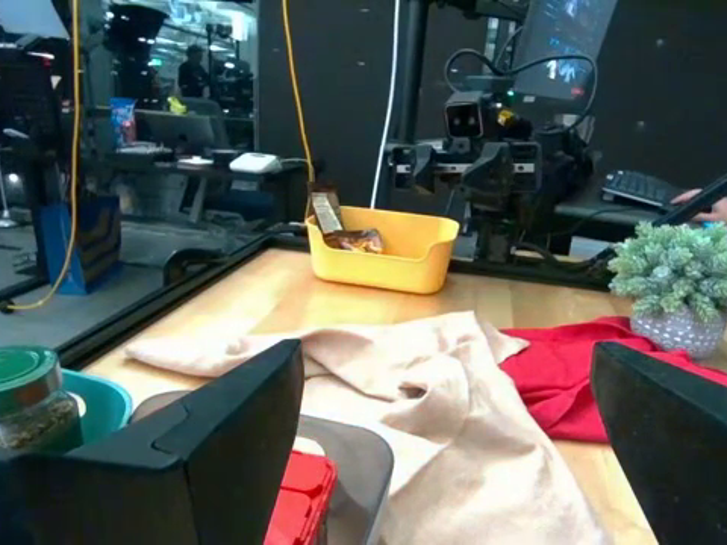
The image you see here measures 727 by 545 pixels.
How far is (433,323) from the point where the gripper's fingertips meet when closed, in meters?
0.43

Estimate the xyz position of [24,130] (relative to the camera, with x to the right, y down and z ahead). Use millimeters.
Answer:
(-1790, -750, 2695)

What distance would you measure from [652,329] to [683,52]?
7.551 ft

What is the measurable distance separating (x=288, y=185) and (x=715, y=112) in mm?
2038

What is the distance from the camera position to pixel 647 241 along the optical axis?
1.713ft

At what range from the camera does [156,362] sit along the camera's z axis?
43.6cm

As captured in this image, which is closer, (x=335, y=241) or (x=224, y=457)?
(x=224, y=457)

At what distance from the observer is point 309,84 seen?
2502 mm

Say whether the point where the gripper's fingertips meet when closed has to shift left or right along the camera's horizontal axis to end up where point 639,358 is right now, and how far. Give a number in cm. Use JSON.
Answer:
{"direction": "right", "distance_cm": 3.6}

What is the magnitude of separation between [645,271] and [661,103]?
2222 mm

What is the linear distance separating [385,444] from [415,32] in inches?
40.61

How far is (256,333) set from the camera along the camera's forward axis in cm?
53.4

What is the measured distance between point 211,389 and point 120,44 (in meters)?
3.73

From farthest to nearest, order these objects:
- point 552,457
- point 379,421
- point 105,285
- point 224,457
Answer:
point 105,285, point 379,421, point 552,457, point 224,457

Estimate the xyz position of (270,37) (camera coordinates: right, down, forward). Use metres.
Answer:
(-0.472, -1.202, 2.533)

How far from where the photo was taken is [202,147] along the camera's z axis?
2.10m

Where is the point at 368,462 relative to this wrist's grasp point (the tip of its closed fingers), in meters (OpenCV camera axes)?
(-0.014, 0.072, 0.129)

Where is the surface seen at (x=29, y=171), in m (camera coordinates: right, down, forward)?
(-1.797, -0.543, 2.740)

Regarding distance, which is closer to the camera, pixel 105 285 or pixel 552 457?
pixel 552 457

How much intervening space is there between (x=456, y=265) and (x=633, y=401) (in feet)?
2.26

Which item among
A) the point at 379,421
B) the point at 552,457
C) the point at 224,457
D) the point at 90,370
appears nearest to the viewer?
the point at 224,457

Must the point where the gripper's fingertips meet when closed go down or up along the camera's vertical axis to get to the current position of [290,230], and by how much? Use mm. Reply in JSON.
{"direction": "up", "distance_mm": 93}

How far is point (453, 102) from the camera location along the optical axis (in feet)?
1.92

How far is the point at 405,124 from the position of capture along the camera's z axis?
1.12 m

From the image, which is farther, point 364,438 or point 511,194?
point 511,194

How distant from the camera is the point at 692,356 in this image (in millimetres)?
499

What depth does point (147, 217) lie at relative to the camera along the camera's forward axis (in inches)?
139.28
